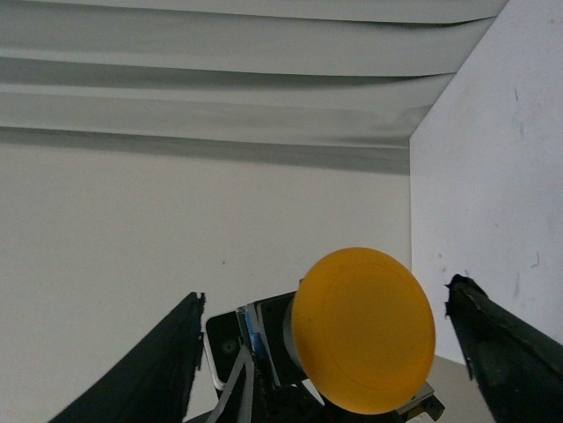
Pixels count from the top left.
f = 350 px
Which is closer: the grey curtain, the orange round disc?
The orange round disc is nearer.
